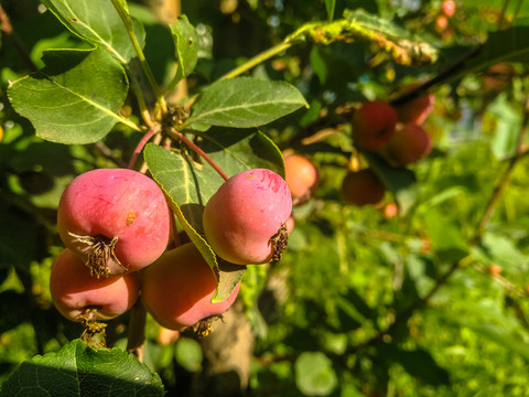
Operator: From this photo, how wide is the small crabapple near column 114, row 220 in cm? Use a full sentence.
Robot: For the small crabapple near column 114, row 220, the width is 3.5 centimetres.
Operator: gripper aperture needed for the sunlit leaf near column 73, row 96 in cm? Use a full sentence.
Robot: The sunlit leaf near column 73, row 96 has a width of 3.3 centimetres.
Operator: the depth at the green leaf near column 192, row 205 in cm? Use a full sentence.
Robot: The distance from the camera to the green leaf near column 192, row 205 comes out to 19.9 centimetres.
